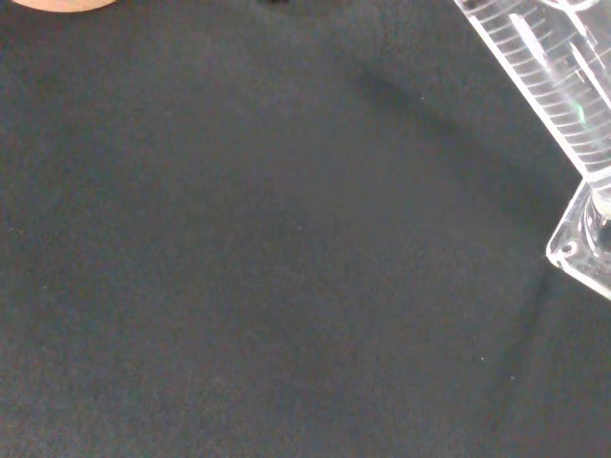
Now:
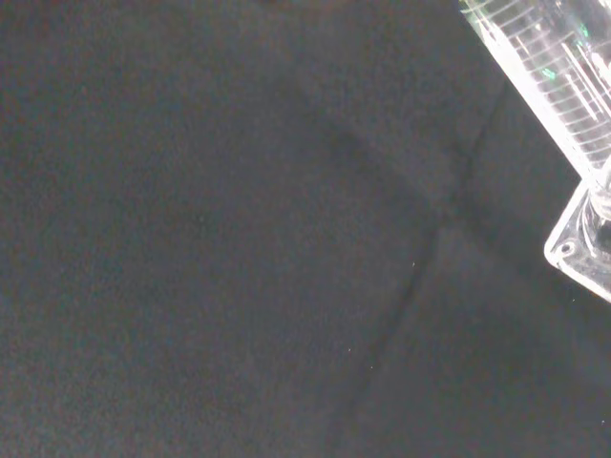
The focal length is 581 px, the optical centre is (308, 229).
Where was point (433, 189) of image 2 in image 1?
[557, 168]
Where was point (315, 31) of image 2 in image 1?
[396, 18]
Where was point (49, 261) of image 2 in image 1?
[151, 286]
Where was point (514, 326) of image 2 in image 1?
out of view
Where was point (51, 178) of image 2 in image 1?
[145, 203]
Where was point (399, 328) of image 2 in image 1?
[539, 330]
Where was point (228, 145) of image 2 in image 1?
[317, 149]
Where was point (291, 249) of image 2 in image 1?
[399, 251]
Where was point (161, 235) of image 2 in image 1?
[259, 248]
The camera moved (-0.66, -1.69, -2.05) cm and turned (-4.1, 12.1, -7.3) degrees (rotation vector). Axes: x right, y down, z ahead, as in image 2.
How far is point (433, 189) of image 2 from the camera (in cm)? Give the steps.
Match in image 1: (557, 168)
Lens distortion: small
Corrected for the turn = (557, 168) rotated by (4.1, -12.1, 7.3) degrees = (431, 154)
Shift in y = 154 − 189 = -35 px
Pixels from centre = 154 − 229 = -75 px
Depth = (focal length × move down − pixels from centre × move ahead) / shift = (581 × (-1.69) − (-75) × (-2.05)) / (-35) = (-981.89 − 153.75) / (-35) = -1135.64 / (-35) = 32.4 cm
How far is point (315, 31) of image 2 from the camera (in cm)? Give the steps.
Match in image 1: (396, 18)
Lens distortion: small
Corrected for the turn = (396, 18) rotated by (4.1, -12.1, 7.3) degrees = (303, -22)
Shift in y = -22 − 31 = -53 px
Pixels from centre = -22 − 229 = -251 px
Depth = (focal length × move down − pixels from centre × move ahead) / shift = (581 × (-1.69) − (-251) × (-2.05)) / (-53) = (-981.89 − 514.55) / (-53) = -1496.44 / (-53) = 28.2 cm
